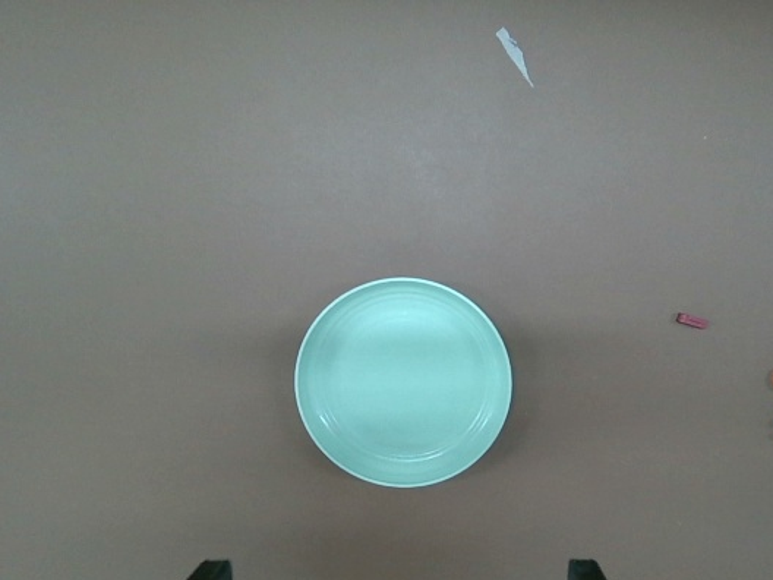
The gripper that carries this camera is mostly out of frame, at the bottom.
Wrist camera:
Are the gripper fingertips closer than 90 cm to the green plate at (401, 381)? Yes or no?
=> yes
